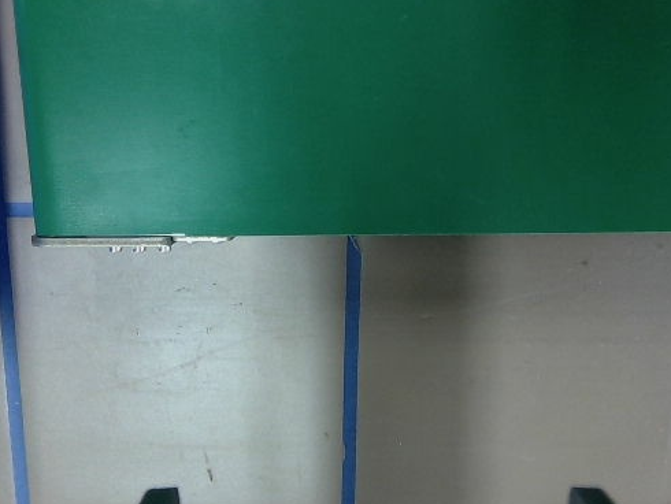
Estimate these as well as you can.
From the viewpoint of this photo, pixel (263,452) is 46.1 centimetres away.
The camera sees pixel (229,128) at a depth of 35.4 centimetres.
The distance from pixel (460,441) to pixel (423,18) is 29.3 centimetres.
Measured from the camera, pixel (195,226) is 36.2 centimetres away.
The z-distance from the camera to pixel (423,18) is 34.8 centimetres.
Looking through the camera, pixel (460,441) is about 46.4 centimetres away.
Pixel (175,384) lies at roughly 45.0 centimetres from the camera.
